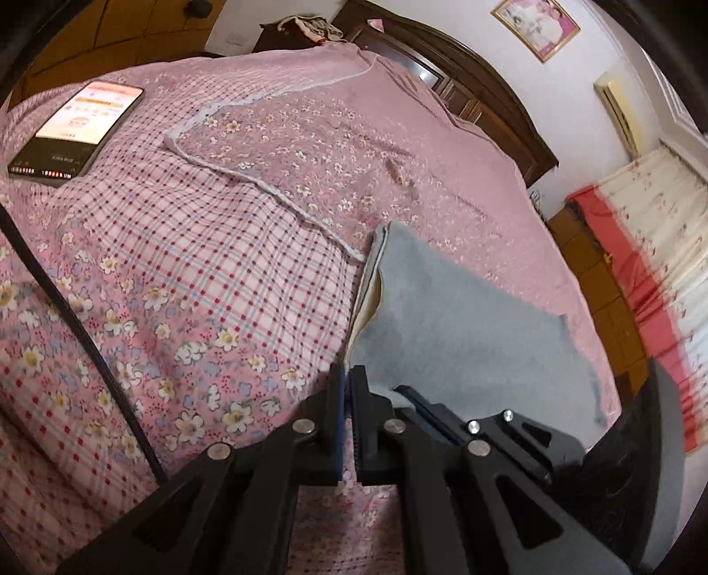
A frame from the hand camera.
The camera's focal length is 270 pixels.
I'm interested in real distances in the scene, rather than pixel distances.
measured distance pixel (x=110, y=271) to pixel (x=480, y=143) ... 1731 millimetres
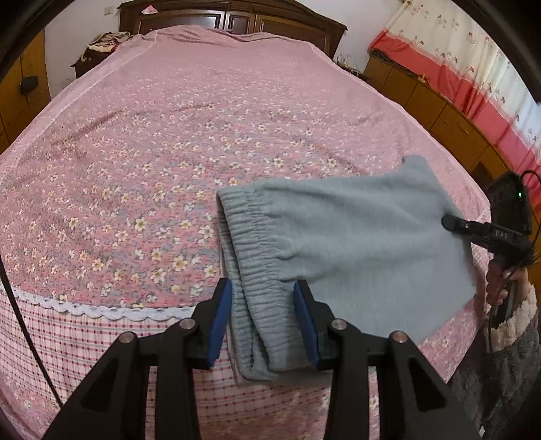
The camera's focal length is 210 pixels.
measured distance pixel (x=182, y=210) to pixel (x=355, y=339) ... 158 millimetres
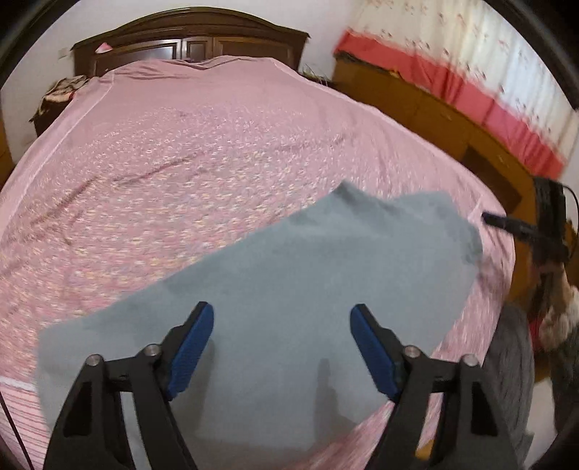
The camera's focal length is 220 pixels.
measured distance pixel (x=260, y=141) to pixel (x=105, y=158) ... 258 millimetres
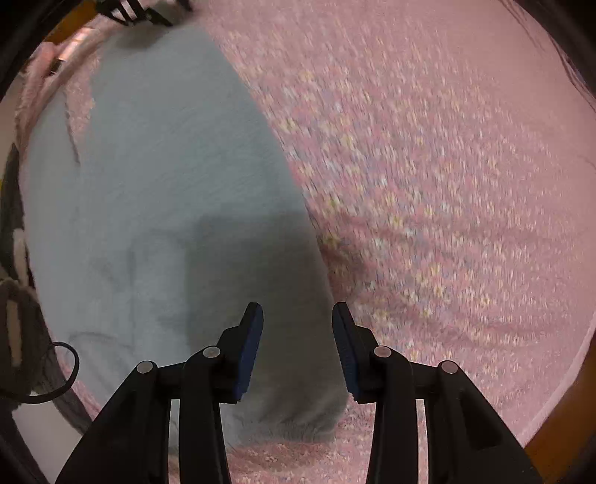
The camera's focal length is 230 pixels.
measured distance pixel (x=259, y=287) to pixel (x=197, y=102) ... 166 millimetres
